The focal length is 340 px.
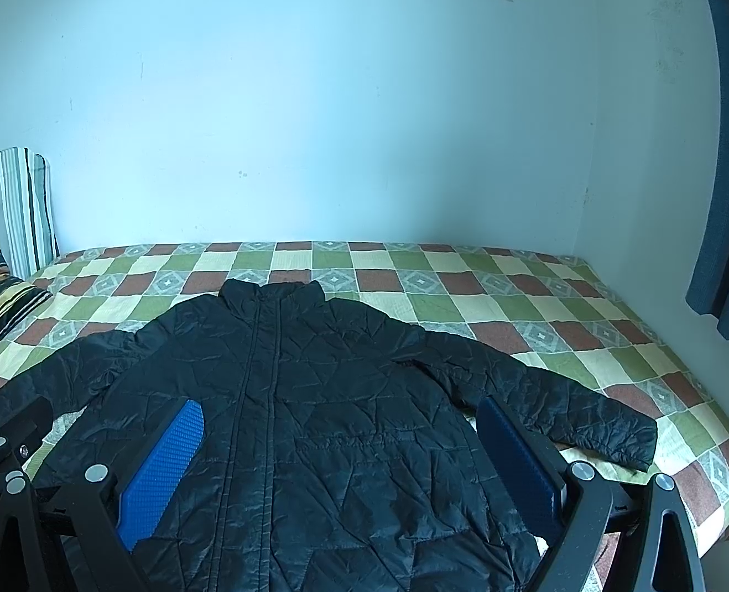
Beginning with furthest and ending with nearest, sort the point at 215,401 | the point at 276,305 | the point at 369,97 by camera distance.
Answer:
the point at 369,97
the point at 276,305
the point at 215,401

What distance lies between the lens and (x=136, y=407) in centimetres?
25.7

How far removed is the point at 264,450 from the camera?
0.797ft

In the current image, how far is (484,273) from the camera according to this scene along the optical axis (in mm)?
538

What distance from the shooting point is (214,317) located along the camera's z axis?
0.386 m

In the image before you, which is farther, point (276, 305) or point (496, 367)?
point (276, 305)

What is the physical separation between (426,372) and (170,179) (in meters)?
0.539

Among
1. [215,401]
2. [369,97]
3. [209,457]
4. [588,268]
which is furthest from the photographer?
[588,268]

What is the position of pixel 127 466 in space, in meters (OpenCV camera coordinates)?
(-0.054, 0.040, 0.058)

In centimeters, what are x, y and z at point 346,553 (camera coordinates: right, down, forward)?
(-0.8, 16.8, 17.7)

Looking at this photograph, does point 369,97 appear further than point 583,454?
Yes

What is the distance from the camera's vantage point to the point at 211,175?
53.3 cm

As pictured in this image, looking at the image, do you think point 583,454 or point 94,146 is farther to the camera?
point 94,146

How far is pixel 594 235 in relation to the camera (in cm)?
61.1

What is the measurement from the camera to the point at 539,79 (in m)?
0.505

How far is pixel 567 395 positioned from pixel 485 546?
192 millimetres

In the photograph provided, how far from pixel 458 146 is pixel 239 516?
61.7 centimetres

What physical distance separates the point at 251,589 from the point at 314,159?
57.8 cm

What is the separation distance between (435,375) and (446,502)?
0.131m

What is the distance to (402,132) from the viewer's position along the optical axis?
1.773 feet

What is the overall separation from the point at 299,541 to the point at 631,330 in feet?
1.857

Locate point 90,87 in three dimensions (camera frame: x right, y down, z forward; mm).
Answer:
(-515, -414, 404)

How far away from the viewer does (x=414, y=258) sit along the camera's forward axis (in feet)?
1.847
